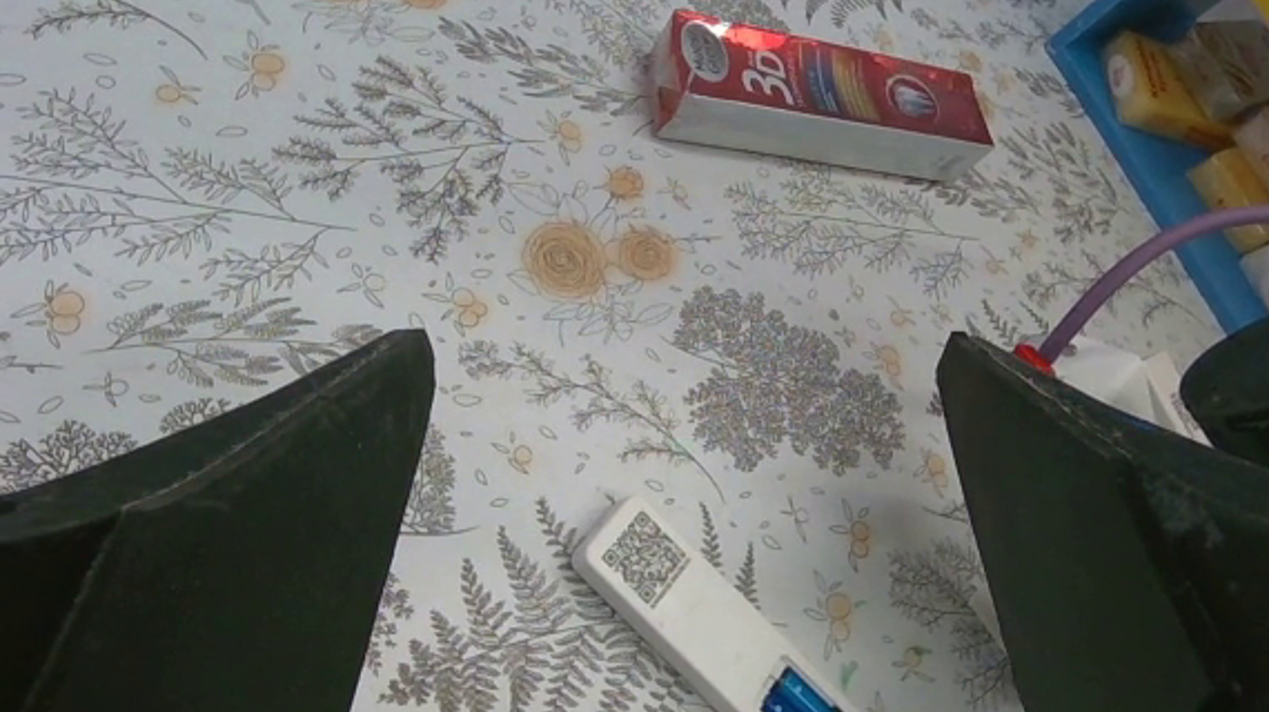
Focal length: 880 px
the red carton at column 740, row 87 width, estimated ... 0.066 m
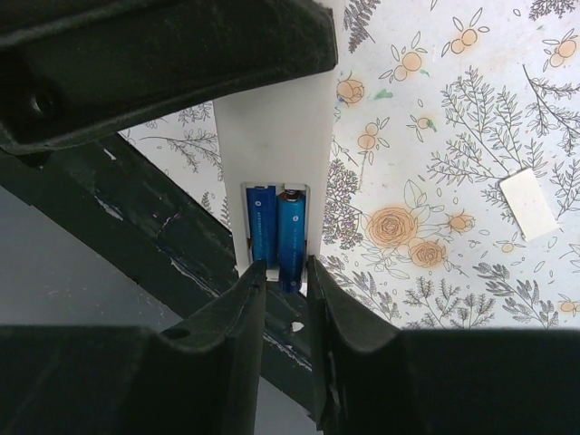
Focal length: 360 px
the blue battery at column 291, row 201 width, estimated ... 0.010 m
